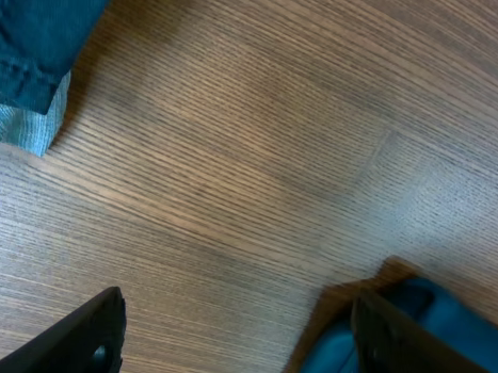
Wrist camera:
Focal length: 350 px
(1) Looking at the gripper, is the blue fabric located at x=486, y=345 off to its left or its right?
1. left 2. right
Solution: 2. right
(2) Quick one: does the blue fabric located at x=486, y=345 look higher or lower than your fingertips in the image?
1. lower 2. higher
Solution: 1. lower
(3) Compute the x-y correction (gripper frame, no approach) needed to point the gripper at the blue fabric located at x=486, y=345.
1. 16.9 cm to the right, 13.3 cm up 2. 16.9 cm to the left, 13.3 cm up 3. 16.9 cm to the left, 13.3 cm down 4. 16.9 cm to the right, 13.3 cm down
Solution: 4. 16.9 cm to the right, 13.3 cm down
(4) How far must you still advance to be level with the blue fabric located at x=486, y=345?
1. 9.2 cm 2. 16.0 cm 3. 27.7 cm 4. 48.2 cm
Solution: 1. 9.2 cm
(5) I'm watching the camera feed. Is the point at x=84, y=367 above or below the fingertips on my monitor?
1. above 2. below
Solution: 2. below
